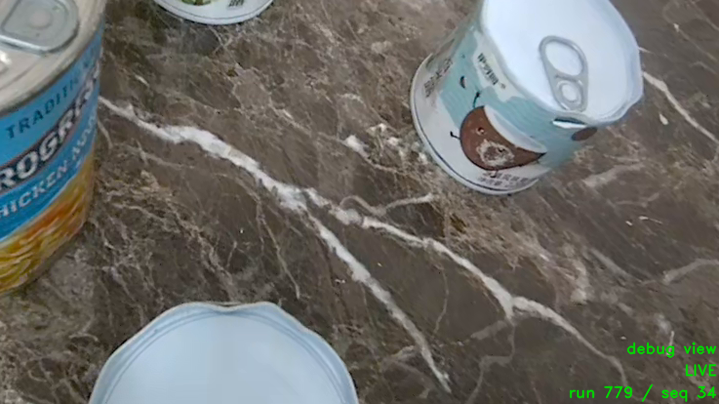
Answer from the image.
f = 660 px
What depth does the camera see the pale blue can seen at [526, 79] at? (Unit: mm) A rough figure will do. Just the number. 250
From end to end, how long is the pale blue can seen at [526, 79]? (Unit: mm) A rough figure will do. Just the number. 97
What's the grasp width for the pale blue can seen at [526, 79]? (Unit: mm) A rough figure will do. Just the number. 66
